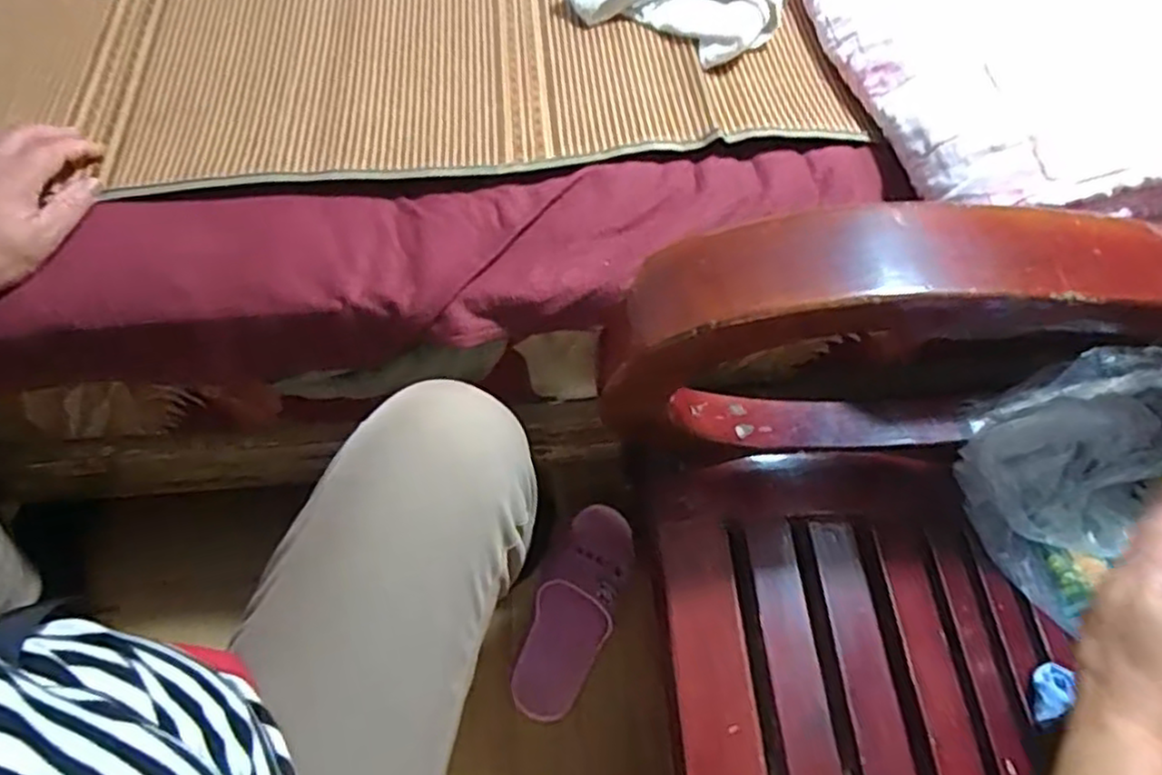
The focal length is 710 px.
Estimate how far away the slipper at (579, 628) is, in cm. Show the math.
Opposite edges: (605, 506), (538, 722)
True span parallel to the image plane ≈ 25.4 cm
Span in the image = √((605 − 538)² + (722 − 506)²) = 226 px
Depth = focal length × true span / span in the image = 710 × 25.4 / 226 = 79.8 cm
